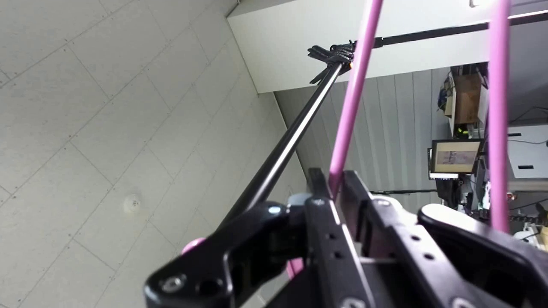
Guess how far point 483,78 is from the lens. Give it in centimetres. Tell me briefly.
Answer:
It's about 249 cm away.
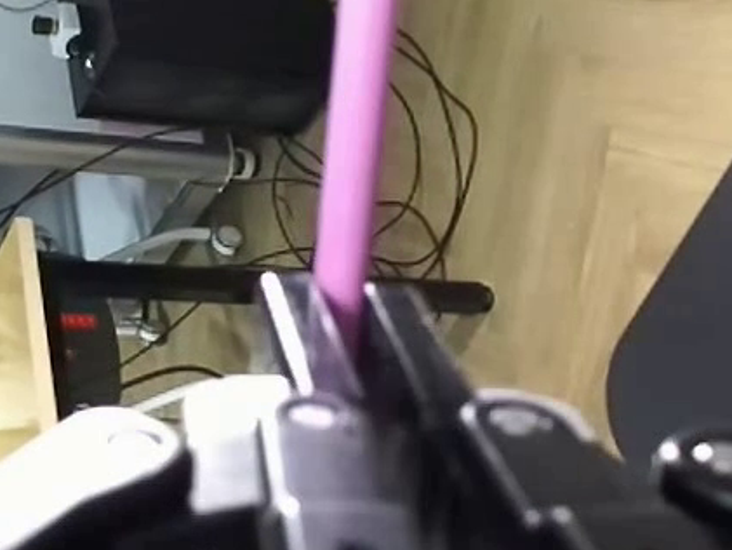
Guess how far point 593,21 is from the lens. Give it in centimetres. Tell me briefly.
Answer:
It's about 194 cm away.
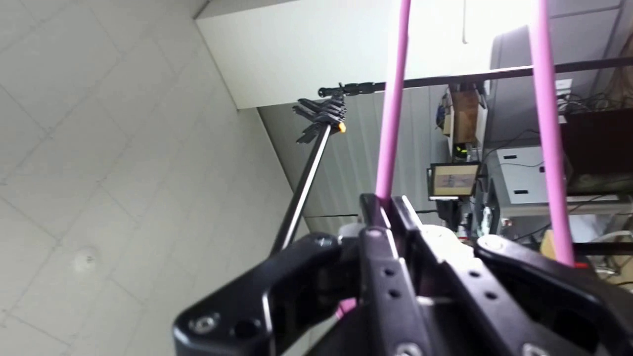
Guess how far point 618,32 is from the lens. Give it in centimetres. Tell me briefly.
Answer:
It's about 226 cm away.
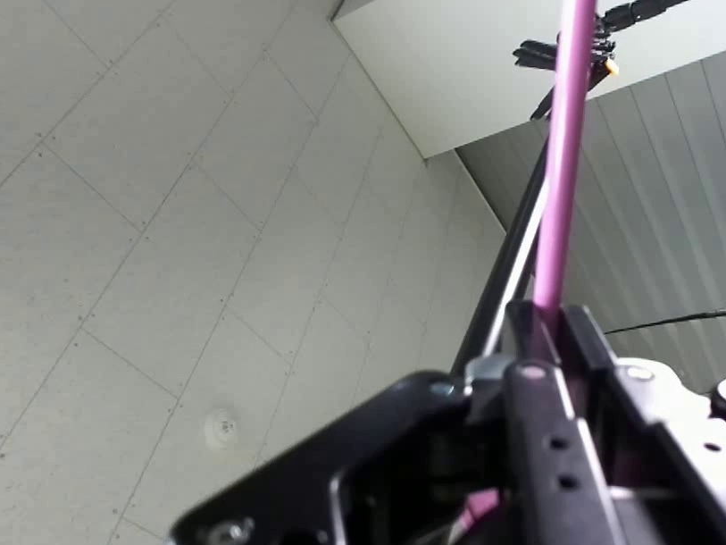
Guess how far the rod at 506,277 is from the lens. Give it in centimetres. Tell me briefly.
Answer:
It's about 35 cm away.
